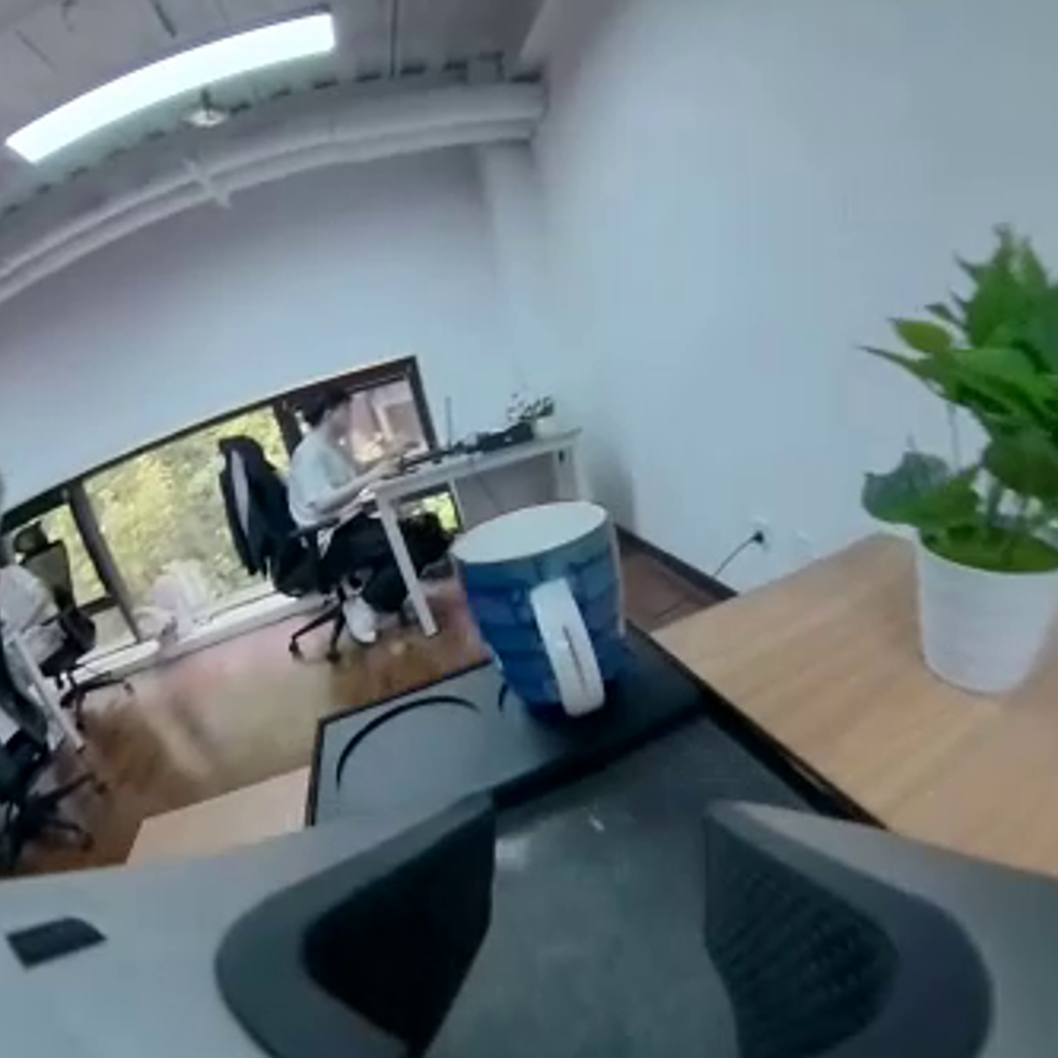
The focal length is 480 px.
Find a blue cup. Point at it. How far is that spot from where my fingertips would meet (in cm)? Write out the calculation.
Where the fingertips would meet: pixel (565, 795), depth: about 10.7 cm
Blue cup: pixel (541, 576), depth: about 19.0 cm
Ahead = object depth - fingertip depth = 19.0 - 10.7 = 8.3 cm
Right of the fingertips: about -1.4 cm
Down from the fingertips: about -5.1 cm
Straight-line distance = sqrt(ahead^2 + right^2 + down^2) = sqrt(8.3^2 + (-1.4)^2 + (-5.1)^2) = 9.8 cm
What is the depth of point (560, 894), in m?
0.163
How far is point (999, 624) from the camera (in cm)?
23.8
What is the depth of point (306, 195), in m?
2.189
